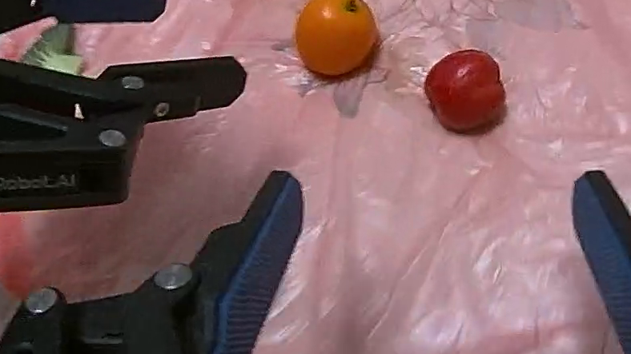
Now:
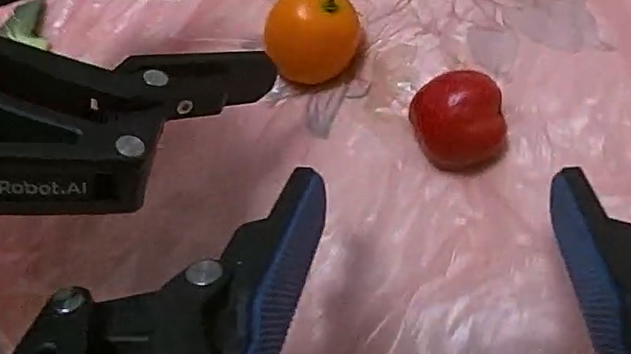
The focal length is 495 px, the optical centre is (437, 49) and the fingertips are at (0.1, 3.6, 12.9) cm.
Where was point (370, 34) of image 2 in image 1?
[382, 31]
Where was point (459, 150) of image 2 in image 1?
[468, 112]
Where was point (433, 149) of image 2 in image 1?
[447, 114]
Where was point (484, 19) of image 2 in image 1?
[478, 12]
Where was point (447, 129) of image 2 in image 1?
[458, 95]
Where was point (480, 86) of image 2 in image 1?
[481, 61]
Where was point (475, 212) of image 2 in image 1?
[486, 163]
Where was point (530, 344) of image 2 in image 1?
[542, 259]
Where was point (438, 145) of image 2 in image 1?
[451, 110]
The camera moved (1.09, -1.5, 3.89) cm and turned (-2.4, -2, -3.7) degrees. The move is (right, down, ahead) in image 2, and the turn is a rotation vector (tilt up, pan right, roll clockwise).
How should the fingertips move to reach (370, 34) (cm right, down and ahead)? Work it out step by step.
Same point in image 1: (382, 31)
Lens distortion: small
With the camera's turn undone = (382, 31) rotated by (2.4, 2, 3.7) degrees = (401, 7)
Shift in x = 401 − 370 = 31 px
Pixels from centre = 401 − 437 = -36 px
Depth = (focal length × move right − pixels from centre × move ahead) / shift = (495 × 1.09 − (-36) × 3.89) / 31 = (539.55 − (-140.04)) / 31 = 679.59 / 31 = 21.9 cm
Right of the camera = (x − centre x) × depth / focal length = (370 − 437) × 21.9 / 495 = -3.0 cm
Down from the camera = (y − centre y) × depth / focal length = (34 − 49) × 21.9 / 495 = -0.7 cm
From the fingertips = (right, down, depth) − fingertips = (-3.0, -0.7, 21.9) − (0.1, 3.6, 12.9) = (-3.1, -4.3, 9.0) cm
Between the fingers? no
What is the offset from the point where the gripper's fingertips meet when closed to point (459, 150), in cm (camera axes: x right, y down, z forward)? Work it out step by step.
Same point in image 1: (468, 112)
Lens distortion: small
With the camera's turn undone = (468, 112) rotated by (2.4, 2, 3.7) degrees = (482, 94)
Shift in y = 94 − 150 = -56 px
Pixels from centre = 94 − 49 = 45 px
Depth = (focal length × move down − pixels from centre × move ahead) / shift = (495 × (-1.5) − 45 × 3.89) / (-56) = (-742.5 − 175.05) / (-56) = -917.55 / (-56) = 16.4 cm
Right of the camera = (x − centre x) × depth / focal length = (459 − 437) × 16.4 / 495 = 0.7 cm
Down from the camera = (y − centre y) × depth / focal length = (150 − 49) × 16.4 / 495 = 3.3 cm
From the fingertips = (right, down, depth) − fingertips = (0.7, 3.3, 16.4) − (0.1, 3.6, 12.9) = (0.6, -0.3, 3.5) cm
Between the fingers? no
